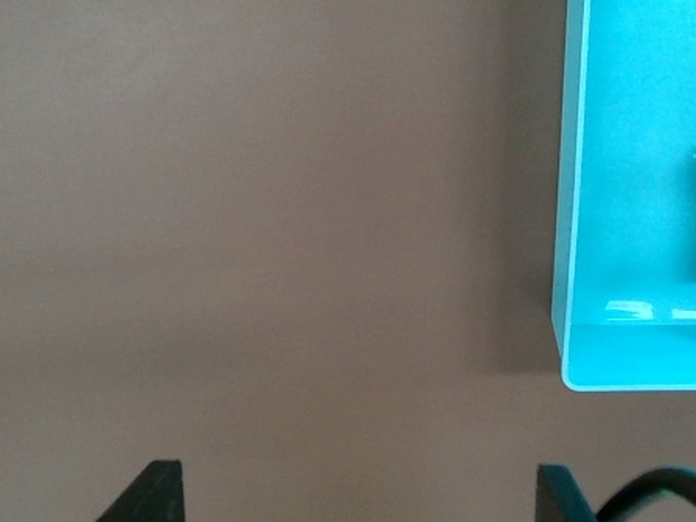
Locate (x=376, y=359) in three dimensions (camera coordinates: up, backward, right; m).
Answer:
(-0.092, -0.565, 0.028)

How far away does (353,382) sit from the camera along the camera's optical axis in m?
0.576

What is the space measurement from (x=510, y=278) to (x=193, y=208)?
287 mm

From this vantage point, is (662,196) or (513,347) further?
(513,347)

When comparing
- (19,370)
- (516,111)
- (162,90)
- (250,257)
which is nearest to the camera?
(516,111)

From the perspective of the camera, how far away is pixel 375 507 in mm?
618

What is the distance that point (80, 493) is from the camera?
2.177 ft

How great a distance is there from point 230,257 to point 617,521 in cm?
39.9

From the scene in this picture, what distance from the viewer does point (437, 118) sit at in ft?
1.607

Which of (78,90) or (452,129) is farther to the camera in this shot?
(78,90)

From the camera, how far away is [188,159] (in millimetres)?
532

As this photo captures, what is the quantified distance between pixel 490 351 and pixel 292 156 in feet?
0.819

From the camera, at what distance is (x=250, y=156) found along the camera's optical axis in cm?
52.3

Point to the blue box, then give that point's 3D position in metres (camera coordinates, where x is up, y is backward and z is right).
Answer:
[575,194], at (0.045, -0.394, 0.154)

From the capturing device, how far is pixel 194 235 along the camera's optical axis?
21.75 inches

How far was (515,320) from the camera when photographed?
0.534 m

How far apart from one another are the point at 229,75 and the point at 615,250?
1.177 feet

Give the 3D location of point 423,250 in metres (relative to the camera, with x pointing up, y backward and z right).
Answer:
(0.009, -0.526, 0.067)
